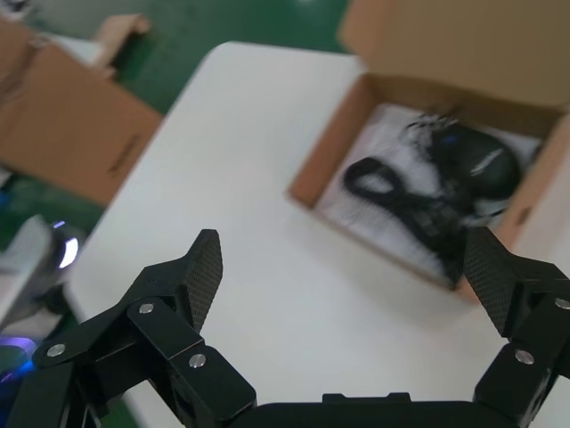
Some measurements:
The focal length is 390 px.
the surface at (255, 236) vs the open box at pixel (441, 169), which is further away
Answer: surface at (255, 236)
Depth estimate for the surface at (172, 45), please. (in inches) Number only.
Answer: 107.0
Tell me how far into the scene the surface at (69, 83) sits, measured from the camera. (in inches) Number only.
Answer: 52.2
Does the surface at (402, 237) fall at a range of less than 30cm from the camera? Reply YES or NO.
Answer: NO.
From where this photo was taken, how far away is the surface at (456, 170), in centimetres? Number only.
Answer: 36.2
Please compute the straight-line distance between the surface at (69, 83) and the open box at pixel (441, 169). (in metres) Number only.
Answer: 1.329
